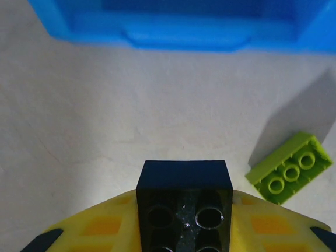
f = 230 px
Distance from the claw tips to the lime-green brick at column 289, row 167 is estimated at 126 mm.
